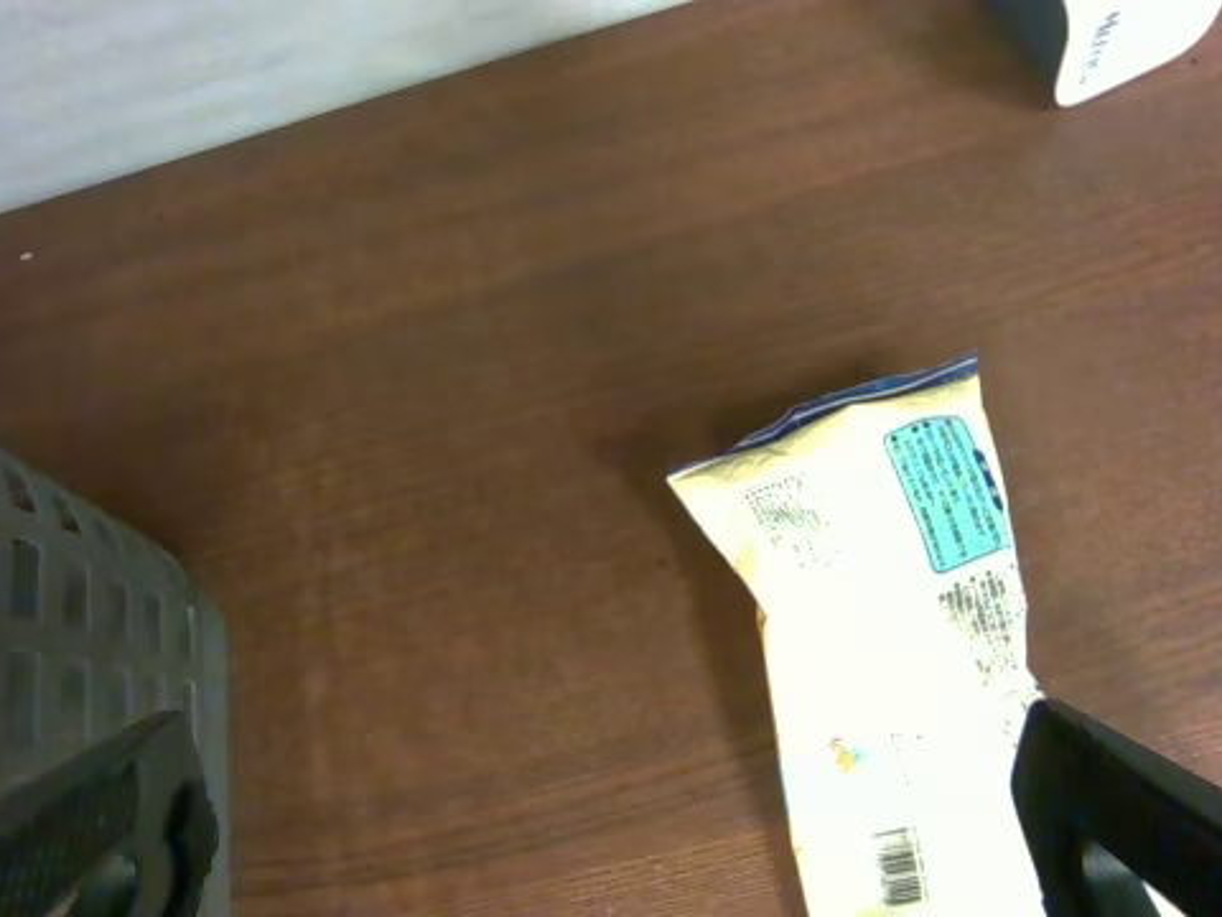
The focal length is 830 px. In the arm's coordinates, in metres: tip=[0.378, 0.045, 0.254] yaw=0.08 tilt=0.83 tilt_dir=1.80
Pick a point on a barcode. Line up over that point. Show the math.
Barcode: pixel (897, 841)
Spot straight below the gripper: (713, 771)
Gap right in the picture ≈ 0.067 m
Gap up in the picture ≈ -0.024 m
Picture right, in the arm's axes = (cos(yaw), sin(yaw)) = (cos(0.08), sin(0.08)) = (0.997, 0.080)
Picture up, in the arm's axes = (-sin(yaw), cos(yaw)) = (-0.080, 0.997)
Move = gap right · picture right + gap up · picture up = 0.067 · (0.997, 0.080) + (-0.024) · (-0.080, 0.997) = (0.069, -0.019) m
New position = tip + move = (0.378, 0.045) + (0.069, -0.019) = (0.447, 0.026) m
Distance to move = √(0.069² + (-0.019)²) = 0.072 m
Lined up to begin with (within 0.02 m)? 0.072 ≥ 0.02, so no
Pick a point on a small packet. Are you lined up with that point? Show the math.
Small packet: pixel (846, 508)
Spot straight below the gripper: (713, 771)
Gap right in the picture ≈ 0.057 m
Gap up in the picture ≈ 0.097 m
Picture right, in the arm's axes = (cos(yaw), sin(yaw)) = (cos(0.08), sin(0.08)) = (0.997, 0.080)
Picture up, in the arm's axes = (-sin(yaw), cos(yaw)) = (-0.080, 0.997)
Move = gap right · picture right + gap up · picture up = 0.057 · (0.997, 0.080) + 0.097 · (-0.080, 0.997) = (0.049, 0.101) m
New position = tip + move = (0.378, 0.045) + (0.049, 0.101) = (0.427, 0.146) m
Distance to move = √(0.049² + 0.101²) = 0.112 m
Lined up (within 0.02 m)? 0.112 ≥ 0.02, so no
